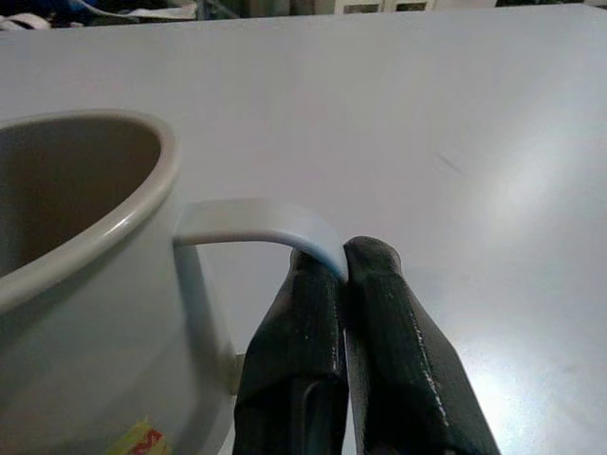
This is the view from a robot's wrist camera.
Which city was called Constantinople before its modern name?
Istanbul was formerly called Constantinople.
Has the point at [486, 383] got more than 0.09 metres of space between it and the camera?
Yes.
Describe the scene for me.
A white mug stands at the left on a pale, shiny tabletop, with a red and yellow patch partly visible low on its side. Two dark gripper fingers are closed together at its handle. Some clutter is visible beyond the far edge of the table.
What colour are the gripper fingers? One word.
Black
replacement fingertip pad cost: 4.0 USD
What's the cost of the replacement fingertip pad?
The replacement fingertip pad costs 4.0 USD.
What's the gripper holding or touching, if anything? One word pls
Mug
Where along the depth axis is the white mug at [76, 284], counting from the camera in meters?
The white mug at [76, 284] sits about 0.064 metres away.
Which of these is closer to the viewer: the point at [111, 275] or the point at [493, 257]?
The point at [111, 275], I think.
